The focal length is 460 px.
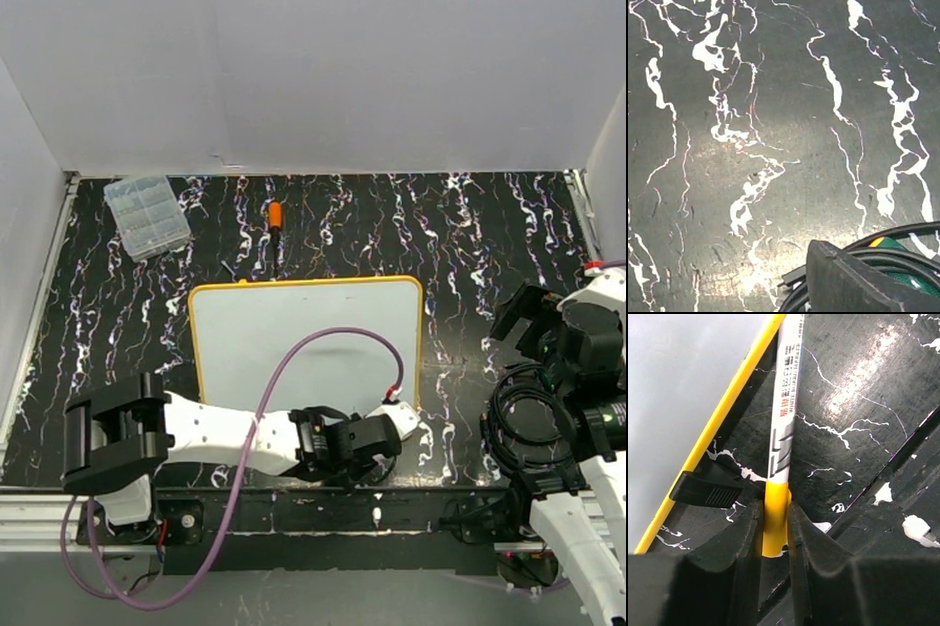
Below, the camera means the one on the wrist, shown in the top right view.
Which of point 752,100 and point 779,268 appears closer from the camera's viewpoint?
point 779,268

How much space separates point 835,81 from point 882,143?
2.51 inches

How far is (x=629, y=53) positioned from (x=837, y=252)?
0.347 meters

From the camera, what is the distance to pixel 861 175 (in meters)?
0.355

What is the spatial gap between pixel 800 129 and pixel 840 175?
0.048 meters

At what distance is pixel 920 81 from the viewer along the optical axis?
0.377 meters

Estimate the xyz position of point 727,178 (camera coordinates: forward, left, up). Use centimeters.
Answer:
(36.2, 4.6, -1.8)

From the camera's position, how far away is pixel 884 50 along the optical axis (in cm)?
39.0

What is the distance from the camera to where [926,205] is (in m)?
0.344

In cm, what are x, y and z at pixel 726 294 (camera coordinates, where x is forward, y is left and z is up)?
(33.0, 4.3, -10.3)

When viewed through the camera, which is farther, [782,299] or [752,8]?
[752,8]

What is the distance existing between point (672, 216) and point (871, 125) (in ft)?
0.555

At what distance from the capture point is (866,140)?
36.4 centimetres

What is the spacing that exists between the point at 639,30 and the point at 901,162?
260 mm

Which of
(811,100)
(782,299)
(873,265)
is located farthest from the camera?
(811,100)

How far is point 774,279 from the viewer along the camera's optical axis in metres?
0.332

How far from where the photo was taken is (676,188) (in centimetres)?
36.3

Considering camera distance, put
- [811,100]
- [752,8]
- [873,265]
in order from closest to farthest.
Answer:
[873,265]
[811,100]
[752,8]

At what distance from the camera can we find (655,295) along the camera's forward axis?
1.092 ft

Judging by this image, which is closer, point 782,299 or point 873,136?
point 782,299

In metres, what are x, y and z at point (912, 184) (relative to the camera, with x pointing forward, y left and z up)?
(0.350, -0.090, -0.021)

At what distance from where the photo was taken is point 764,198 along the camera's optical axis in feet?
1.162

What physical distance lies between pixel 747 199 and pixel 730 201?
0.013m
